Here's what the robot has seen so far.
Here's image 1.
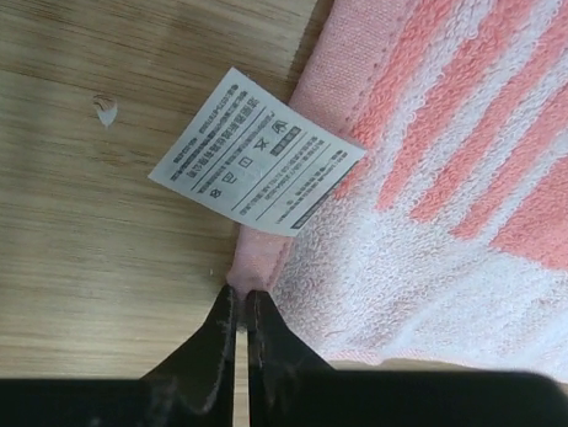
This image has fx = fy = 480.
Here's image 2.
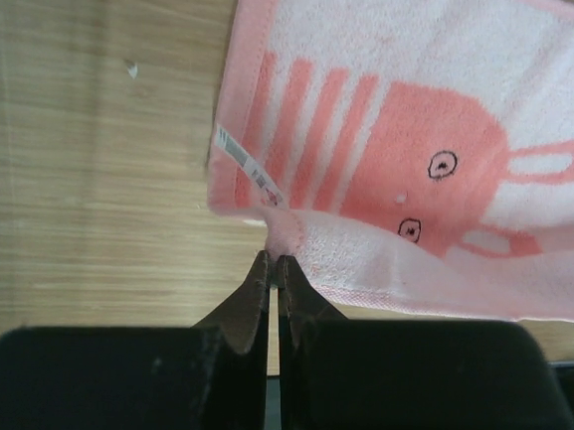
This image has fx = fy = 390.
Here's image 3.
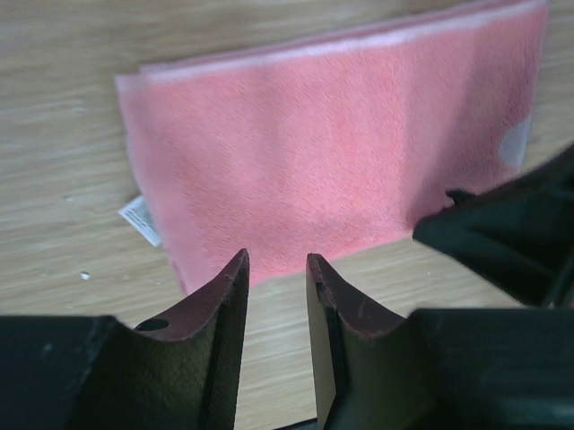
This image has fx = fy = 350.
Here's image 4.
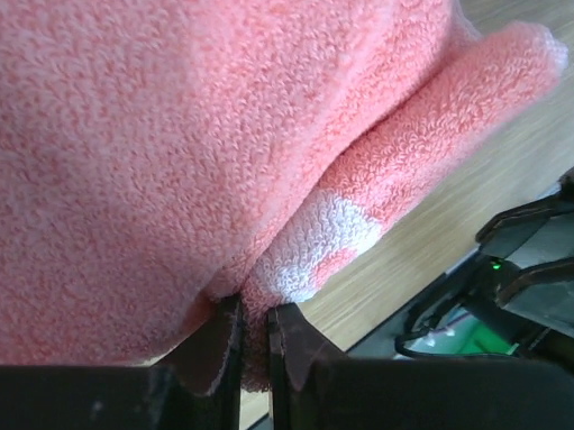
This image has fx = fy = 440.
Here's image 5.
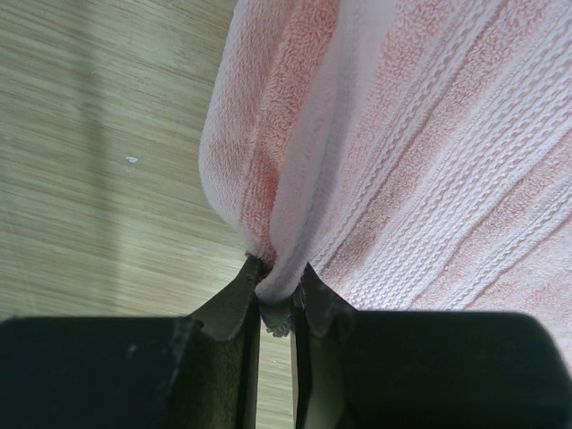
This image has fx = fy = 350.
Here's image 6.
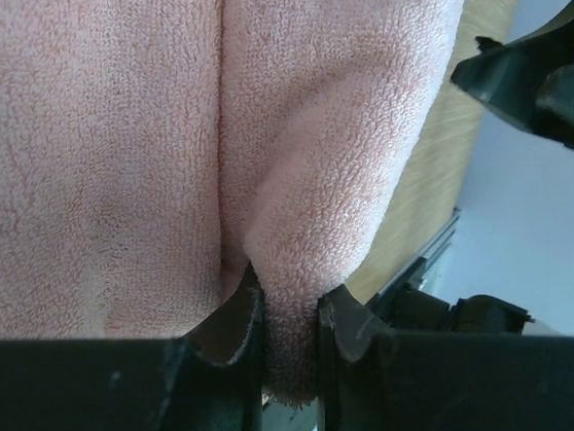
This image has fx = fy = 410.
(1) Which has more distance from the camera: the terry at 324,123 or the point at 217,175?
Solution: the point at 217,175
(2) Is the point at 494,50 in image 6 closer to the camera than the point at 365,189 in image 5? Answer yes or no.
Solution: no
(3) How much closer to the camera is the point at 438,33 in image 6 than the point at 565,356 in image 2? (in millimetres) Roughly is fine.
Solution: 338 mm
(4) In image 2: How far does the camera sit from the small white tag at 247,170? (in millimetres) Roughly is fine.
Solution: 217 mm
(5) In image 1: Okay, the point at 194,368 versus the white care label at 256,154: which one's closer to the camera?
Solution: the point at 194,368
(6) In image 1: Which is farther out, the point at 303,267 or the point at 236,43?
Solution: the point at 303,267
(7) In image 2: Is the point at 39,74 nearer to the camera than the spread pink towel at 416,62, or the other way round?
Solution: the point at 39,74
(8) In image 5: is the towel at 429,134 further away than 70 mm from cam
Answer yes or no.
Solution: yes
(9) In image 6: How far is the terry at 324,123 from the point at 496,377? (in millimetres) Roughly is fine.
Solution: 103 mm
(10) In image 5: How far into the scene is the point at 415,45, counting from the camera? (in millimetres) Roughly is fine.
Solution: 99 mm
